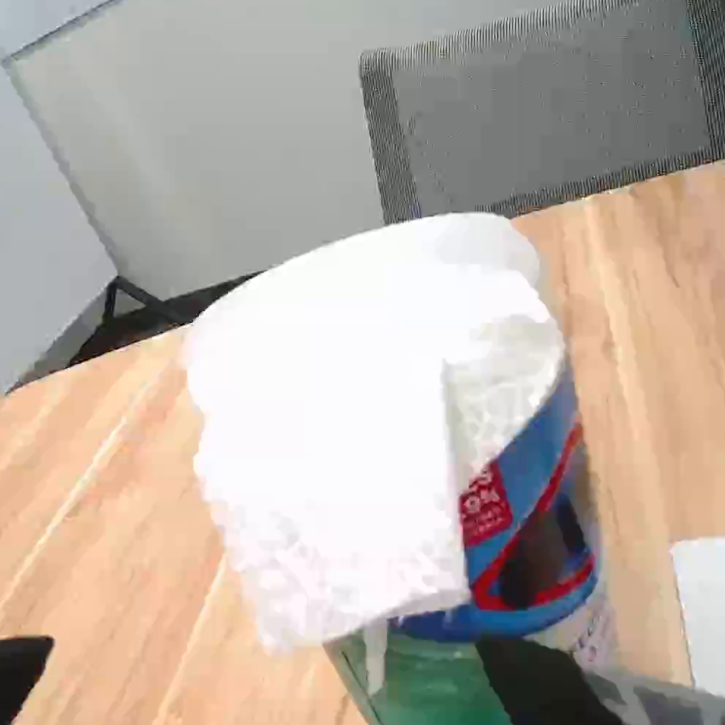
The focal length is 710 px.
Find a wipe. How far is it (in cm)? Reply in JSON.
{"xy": [363, 376], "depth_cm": 15.8}
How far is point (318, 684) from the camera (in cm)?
36.8
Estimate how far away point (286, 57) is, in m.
2.238
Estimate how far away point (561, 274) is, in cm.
59.7
